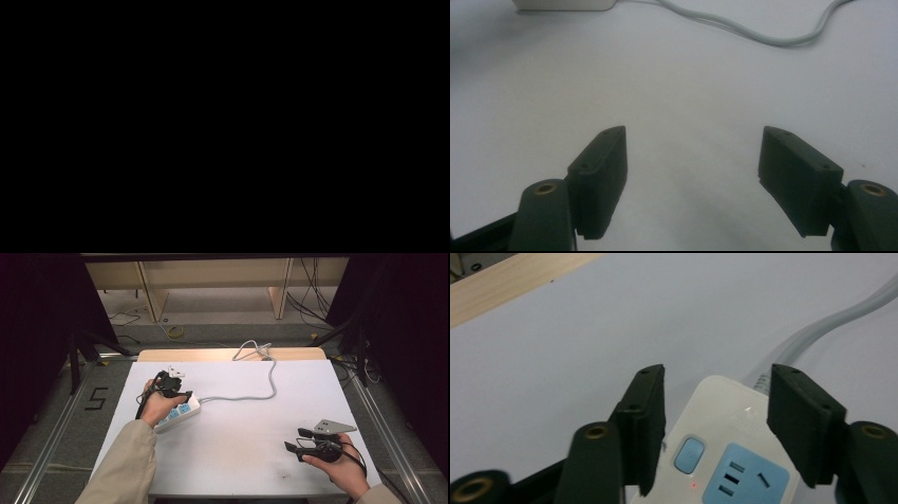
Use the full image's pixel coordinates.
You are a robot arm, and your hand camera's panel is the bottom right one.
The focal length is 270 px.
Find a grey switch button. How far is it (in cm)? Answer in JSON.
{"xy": [690, 455], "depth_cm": 14.3}
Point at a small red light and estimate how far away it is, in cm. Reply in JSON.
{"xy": [694, 484], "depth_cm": 13.7}
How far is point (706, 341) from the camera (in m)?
0.21
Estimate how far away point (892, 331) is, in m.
0.20
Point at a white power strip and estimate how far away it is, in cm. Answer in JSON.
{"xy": [737, 464], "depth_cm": 14.0}
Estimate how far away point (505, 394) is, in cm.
20.7
